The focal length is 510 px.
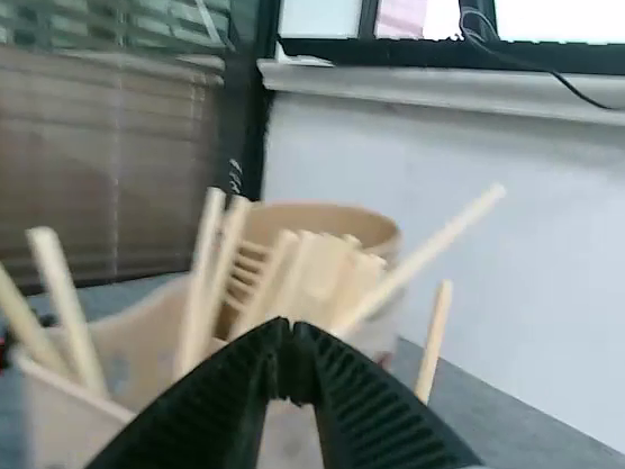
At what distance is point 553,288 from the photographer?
40.7cm

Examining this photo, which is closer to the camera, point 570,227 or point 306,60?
point 570,227

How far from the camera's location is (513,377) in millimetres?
440

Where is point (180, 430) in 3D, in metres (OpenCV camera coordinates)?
(-0.023, 0.034, 0.089)

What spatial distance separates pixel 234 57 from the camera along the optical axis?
650mm

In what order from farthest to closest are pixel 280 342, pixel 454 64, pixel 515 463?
pixel 454 64 → pixel 515 463 → pixel 280 342

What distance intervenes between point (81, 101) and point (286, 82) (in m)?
0.233

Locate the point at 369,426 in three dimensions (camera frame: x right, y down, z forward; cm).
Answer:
(1.0, 3.5, 9.1)

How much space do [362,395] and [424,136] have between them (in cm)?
42.9

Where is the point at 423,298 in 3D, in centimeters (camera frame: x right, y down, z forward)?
(11.2, 6.5, 51.0)

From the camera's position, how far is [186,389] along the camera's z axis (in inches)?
3.88

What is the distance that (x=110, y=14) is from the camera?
57.4 centimetres

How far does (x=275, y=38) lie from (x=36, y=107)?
280mm

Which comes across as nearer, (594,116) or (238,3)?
(594,116)

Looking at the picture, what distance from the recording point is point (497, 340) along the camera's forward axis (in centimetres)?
45.0

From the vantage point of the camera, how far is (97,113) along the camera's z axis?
1.899 ft

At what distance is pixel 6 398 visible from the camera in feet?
1.191

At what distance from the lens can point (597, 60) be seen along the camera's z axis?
0.353m

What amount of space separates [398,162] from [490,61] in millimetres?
141

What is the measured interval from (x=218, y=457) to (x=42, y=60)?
0.569 meters

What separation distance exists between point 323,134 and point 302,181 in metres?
0.069

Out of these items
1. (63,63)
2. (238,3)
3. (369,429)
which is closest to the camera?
(369,429)
